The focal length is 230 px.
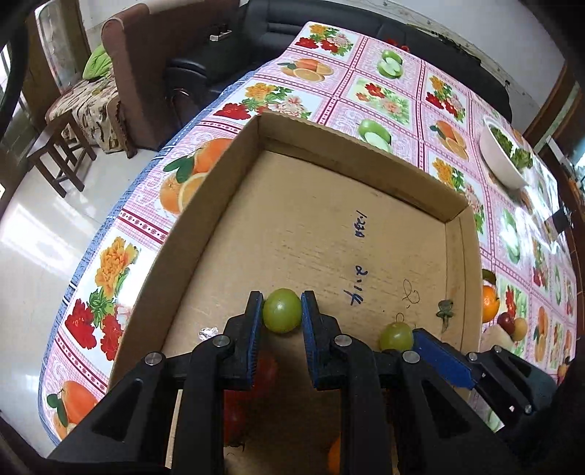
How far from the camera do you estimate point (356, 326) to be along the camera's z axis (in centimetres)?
13.0

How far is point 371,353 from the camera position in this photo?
0.07 m

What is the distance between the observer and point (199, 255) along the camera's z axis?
0.14 m

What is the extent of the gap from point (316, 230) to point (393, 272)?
6.5 centimetres

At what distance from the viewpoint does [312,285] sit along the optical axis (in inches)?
5.50

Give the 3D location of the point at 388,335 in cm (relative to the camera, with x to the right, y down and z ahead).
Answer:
(6.4, 5.7, 11.6)

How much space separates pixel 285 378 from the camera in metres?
0.11

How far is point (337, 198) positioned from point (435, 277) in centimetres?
10.5

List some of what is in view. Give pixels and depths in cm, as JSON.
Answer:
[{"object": "shallow cardboard box", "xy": [205, 204], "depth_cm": 13.2}, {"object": "green grape", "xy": [282, 311], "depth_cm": 11.3}]

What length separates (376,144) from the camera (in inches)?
8.30

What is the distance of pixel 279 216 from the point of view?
15.9 centimetres

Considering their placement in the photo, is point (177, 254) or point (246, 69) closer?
point (177, 254)

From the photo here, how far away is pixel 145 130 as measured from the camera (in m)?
1.01

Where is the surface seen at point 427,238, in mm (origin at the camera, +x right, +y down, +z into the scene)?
(127, -1, 167)

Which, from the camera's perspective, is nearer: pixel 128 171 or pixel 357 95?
pixel 357 95

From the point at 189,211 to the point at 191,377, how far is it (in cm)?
8.9

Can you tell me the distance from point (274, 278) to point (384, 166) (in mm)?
122

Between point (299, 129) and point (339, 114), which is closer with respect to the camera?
point (299, 129)
